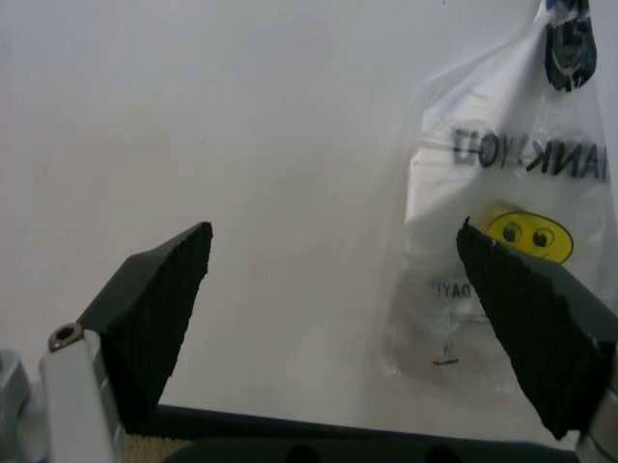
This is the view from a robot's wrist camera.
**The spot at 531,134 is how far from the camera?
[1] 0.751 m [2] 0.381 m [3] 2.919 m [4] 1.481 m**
2

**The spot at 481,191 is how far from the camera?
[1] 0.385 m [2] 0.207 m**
1

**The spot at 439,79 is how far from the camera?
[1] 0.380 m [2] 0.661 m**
1

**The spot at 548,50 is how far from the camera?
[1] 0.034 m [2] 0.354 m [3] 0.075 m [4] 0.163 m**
2

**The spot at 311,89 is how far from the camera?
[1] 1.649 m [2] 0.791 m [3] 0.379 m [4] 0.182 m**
3

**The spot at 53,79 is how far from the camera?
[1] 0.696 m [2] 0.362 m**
2

